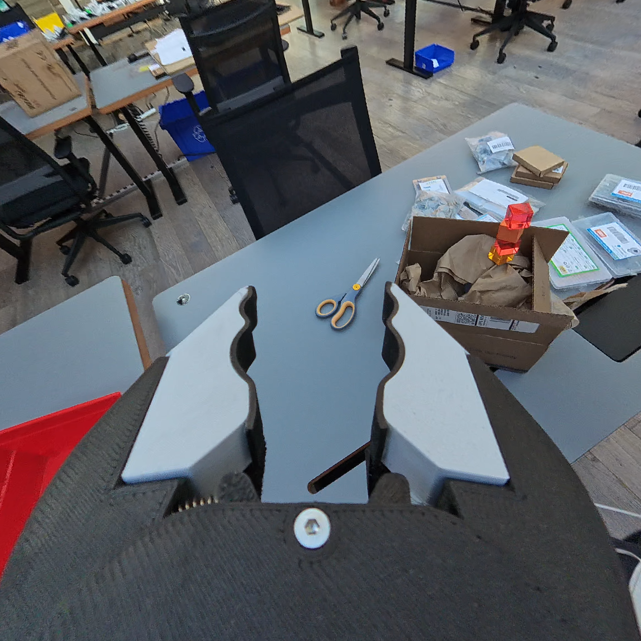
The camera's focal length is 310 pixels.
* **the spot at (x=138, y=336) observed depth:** 60 centimeters
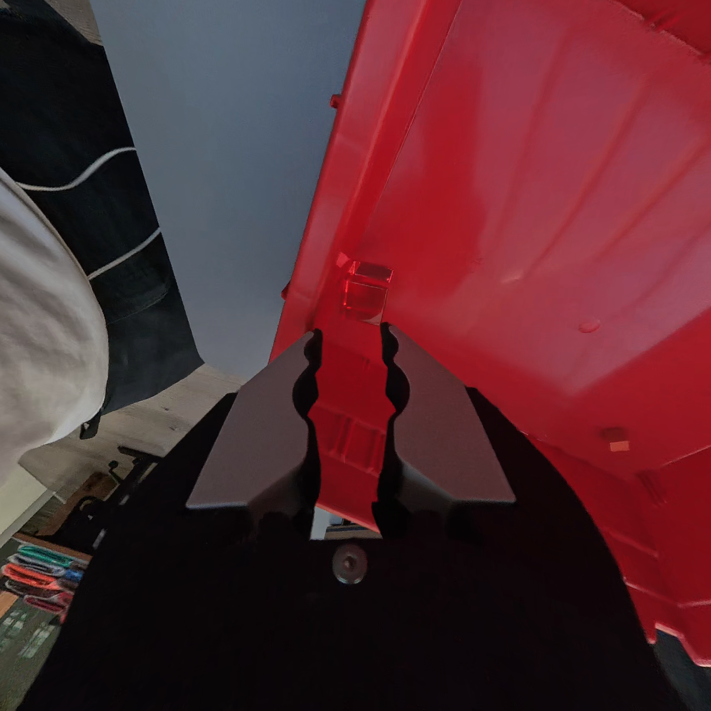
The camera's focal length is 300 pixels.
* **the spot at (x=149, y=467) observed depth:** 248 centimeters
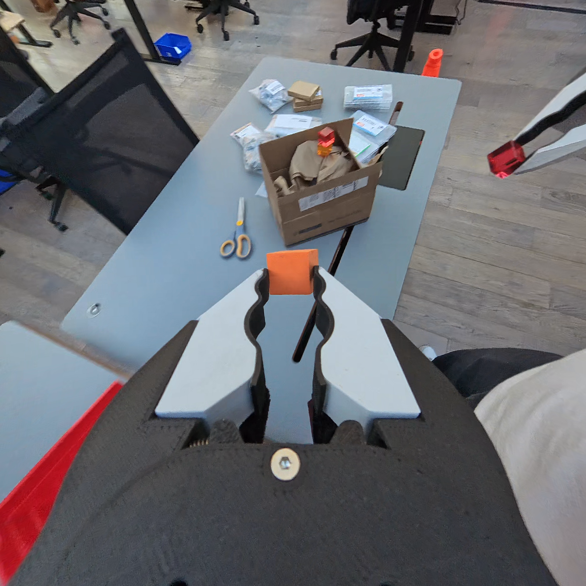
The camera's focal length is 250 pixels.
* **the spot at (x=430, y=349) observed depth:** 118 centimeters
